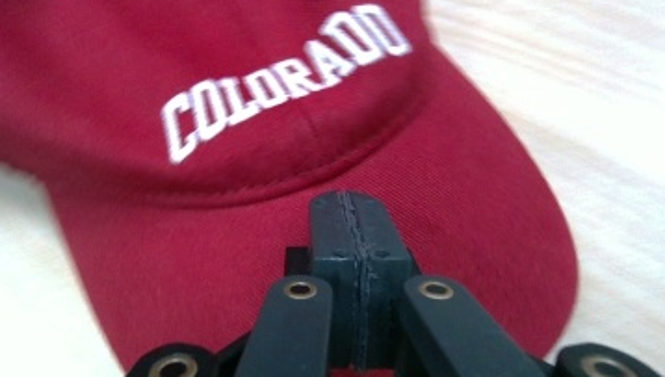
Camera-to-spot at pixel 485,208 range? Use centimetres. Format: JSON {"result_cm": 13.3}
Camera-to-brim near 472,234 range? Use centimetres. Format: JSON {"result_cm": 12.6}
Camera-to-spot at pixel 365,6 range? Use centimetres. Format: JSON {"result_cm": 17.6}
